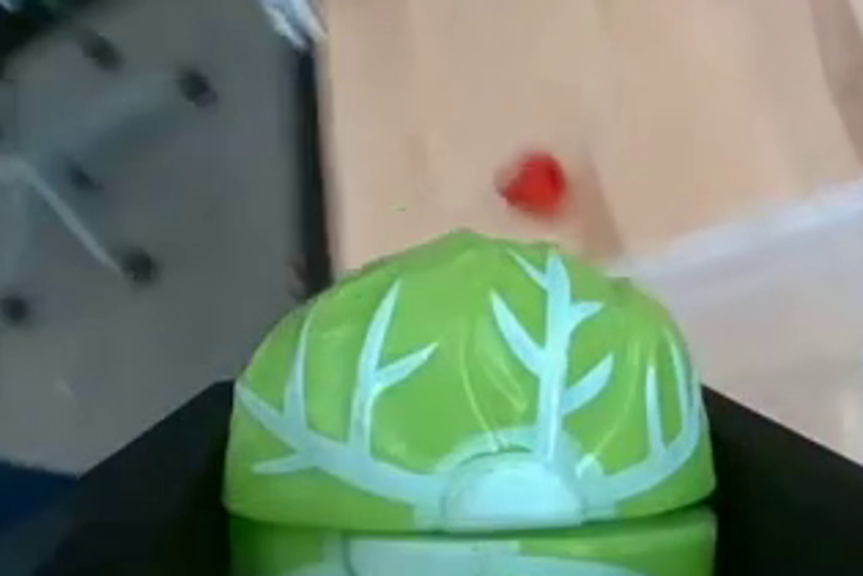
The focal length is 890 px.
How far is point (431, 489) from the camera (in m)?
0.075
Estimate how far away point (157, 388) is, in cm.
164.2
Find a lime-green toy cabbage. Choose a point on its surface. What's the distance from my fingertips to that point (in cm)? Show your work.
Where the fingertips would meet: at (465, 418), depth ≈ 10.9 cm
Lime-green toy cabbage: at (475, 470), depth ≈ 7.5 cm
Forward = object depth - fingertip depth = 7.5 - 10.9 = -3.4 cm
Right of the fingertips ≈ -0.2 cm
Down from the fingertips ≈ -0.1 cm
Distance = sqrt(forward^2 + right^2 + down^2) = sqrt((-3.4)^2 + (-0.2)^2 + (-0.1)^2) = 3.4 cm
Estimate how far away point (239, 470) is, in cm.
8.4
